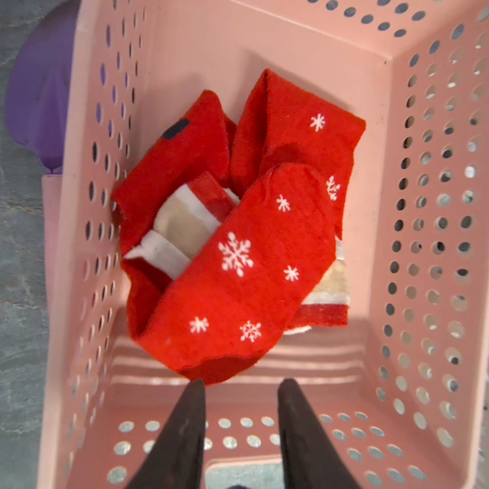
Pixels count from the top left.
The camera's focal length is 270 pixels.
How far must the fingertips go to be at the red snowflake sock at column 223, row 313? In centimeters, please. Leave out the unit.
6.4
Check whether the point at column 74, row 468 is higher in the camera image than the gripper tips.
no
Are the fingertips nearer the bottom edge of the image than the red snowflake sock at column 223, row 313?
yes
